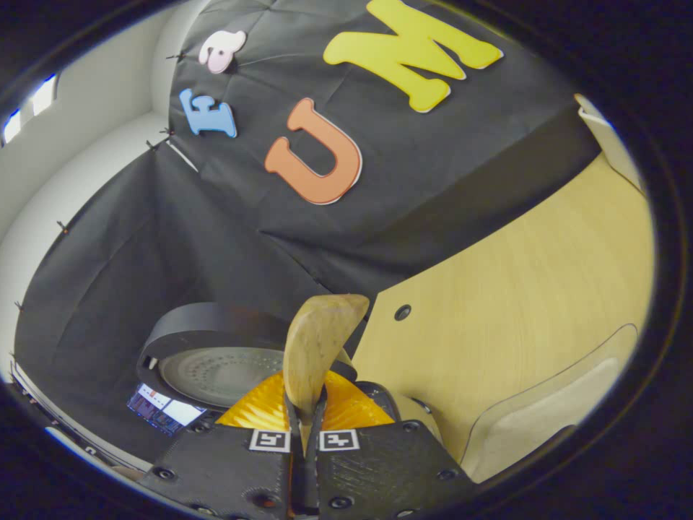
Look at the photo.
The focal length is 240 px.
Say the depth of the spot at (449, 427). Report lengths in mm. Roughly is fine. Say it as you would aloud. two hundred fifty-seven millimetres
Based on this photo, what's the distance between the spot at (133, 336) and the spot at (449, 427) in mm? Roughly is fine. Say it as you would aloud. one thousand two hundred fifty-two millimetres
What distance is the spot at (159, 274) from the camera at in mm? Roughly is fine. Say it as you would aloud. seven hundred sixty-one millimetres
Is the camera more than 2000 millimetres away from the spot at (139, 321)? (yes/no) no
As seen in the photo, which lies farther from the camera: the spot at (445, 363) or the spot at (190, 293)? the spot at (190, 293)
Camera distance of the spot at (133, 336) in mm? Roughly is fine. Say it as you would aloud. seven hundred fifteen millimetres
